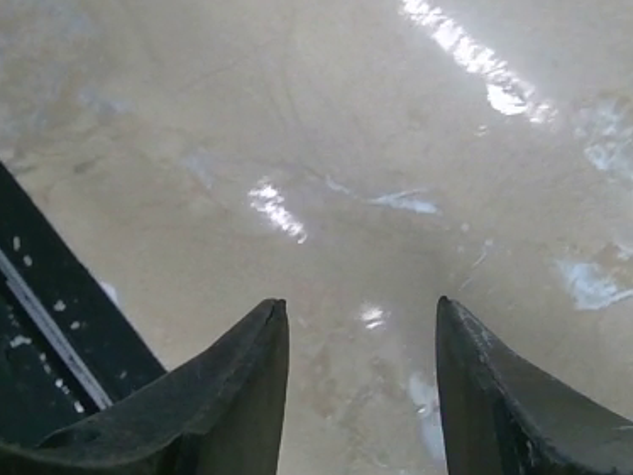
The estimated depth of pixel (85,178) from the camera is 30.6cm.
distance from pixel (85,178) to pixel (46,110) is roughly 4.1cm
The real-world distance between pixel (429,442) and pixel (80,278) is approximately 17.0cm.
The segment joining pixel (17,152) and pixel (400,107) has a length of 18.7cm.
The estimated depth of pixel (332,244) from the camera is 25.6cm.
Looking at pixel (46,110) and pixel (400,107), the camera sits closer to pixel (400,107).
